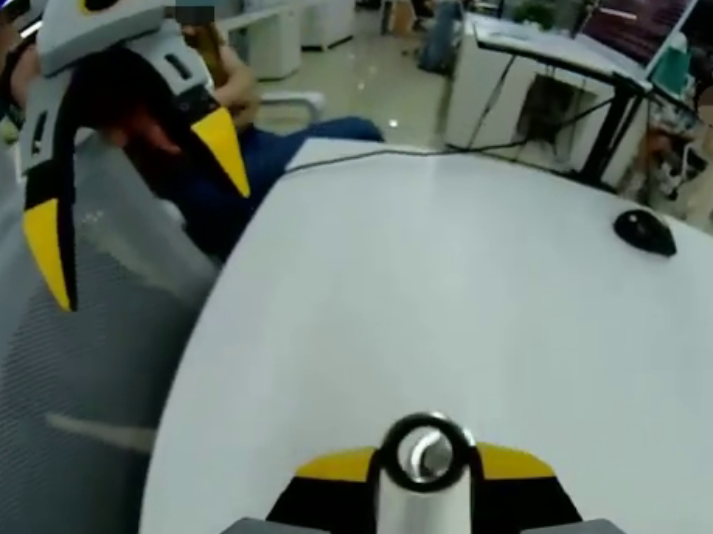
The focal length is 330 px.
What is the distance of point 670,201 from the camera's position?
1.231 m

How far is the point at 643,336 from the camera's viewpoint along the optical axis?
8.75 inches

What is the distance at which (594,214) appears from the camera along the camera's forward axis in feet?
1.111

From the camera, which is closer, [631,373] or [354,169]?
[631,373]

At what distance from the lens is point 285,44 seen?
2932 millimetres

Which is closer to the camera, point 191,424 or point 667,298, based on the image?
point 191,424

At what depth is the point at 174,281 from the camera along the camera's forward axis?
269 millimetres

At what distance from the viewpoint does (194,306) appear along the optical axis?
0.288 meters

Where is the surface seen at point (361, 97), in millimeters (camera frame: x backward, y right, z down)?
(-2634, -14, -1500)

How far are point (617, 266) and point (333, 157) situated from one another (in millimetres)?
369

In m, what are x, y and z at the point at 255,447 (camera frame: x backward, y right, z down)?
(-0.190, -0.073, 0.117)

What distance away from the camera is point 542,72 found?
145.1 centimetres

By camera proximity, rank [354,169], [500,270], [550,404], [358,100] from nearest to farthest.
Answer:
[550,404] < [500,270] < [354,169] < [358,100]

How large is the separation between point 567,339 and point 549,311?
0.031m

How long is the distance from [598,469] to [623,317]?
0.157m

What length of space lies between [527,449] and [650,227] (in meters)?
0.331

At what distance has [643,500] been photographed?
12.6 cm

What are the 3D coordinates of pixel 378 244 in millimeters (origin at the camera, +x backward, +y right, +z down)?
(-304, 20, -21)

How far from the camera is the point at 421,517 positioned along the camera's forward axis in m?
0.155

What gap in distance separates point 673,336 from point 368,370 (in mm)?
318

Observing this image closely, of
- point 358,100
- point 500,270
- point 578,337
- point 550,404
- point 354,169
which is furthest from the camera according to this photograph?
point 358,100

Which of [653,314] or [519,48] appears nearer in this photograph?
[653,314]

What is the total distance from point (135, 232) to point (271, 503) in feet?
0.759
